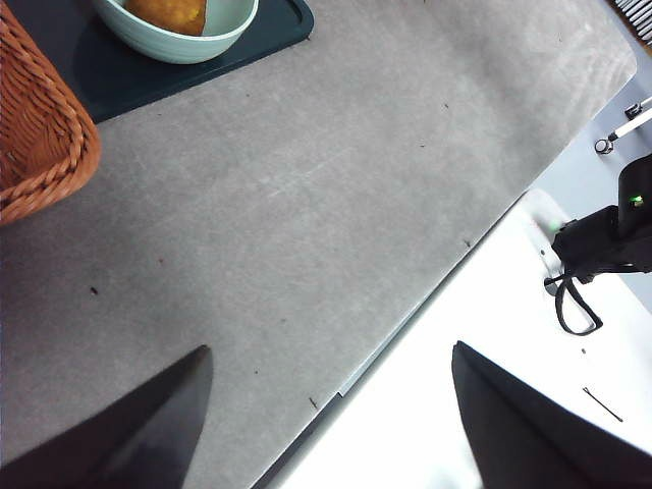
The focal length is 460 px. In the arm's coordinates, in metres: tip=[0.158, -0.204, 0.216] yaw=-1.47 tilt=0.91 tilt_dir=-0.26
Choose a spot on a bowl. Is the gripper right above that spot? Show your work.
Bowl: at (177, 40)
Spot straight below the gripper: (201, 429)
Error right in the image ≈ -0.058 m
Error up in the image ≈ 0.232 m
Image right, in the arm's axes = (cos(yaw), sin(yaw)) = (cos(-1.47), sin(-1.47)) = (0.101, -0.995)
Image up, in the arm's axes = (-sin(yaw), cos(yaw)) = (0.995, 0.101)
Move = error right * image right + error up * image up = -0.058 * (0.101, -0.995) + 0.232 * (0.995, 0.101) = (0.225, 0.081) m
Target = tip + move = (0.158, -0.204) + (0.225, 0.081) = (0.383, -0.123) m
Distance to move = sqrt(0.225^2 + 0.081^2) = 0.239 m
Lined up (within 0.02 m)? 0.239 >= 0.02, so no
